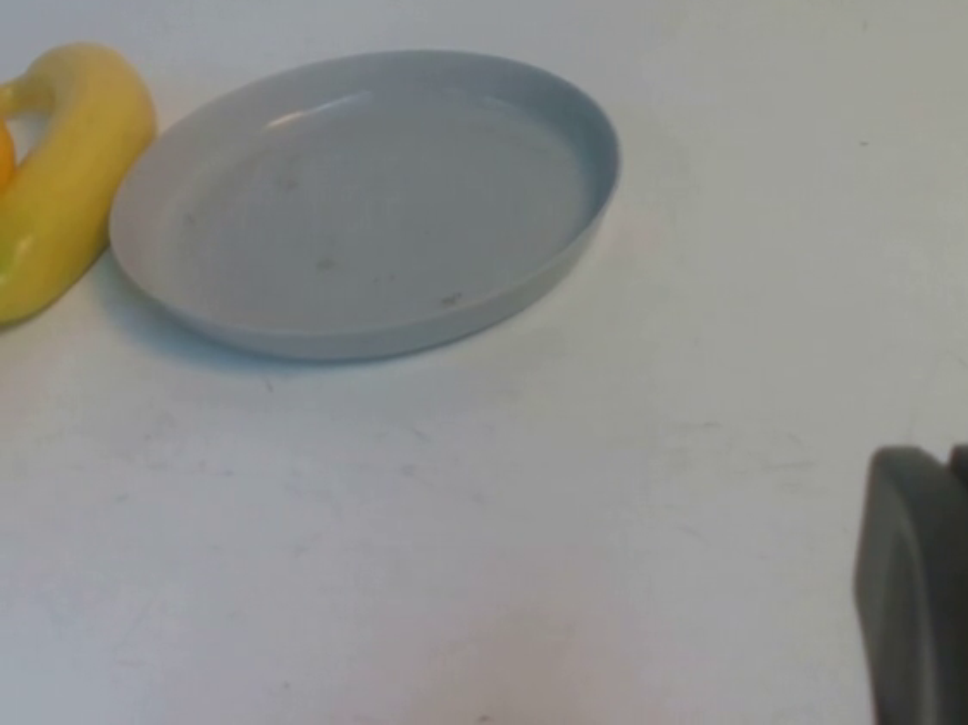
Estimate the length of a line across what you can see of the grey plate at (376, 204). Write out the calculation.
Real size: about 18.9 cm
Opposite edges: (116, 256), (616, 156)
Apparent size = sqrt((616 - 116)^2 + (256 - 156)^2) = 510 px
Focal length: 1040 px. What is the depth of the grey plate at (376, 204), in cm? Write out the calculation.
Distance from the camera = focal length * real size / apparent size = 1040 * 18.9 / 510 = 38.5 cm
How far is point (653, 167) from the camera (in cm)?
42.4
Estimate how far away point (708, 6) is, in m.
0.53
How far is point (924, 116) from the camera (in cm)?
43.3
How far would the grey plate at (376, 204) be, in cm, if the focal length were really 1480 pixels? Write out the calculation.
Distance from the camera = focal length * real size / apparent size = 1480 * 18.9 / 510 = 54.8 cm
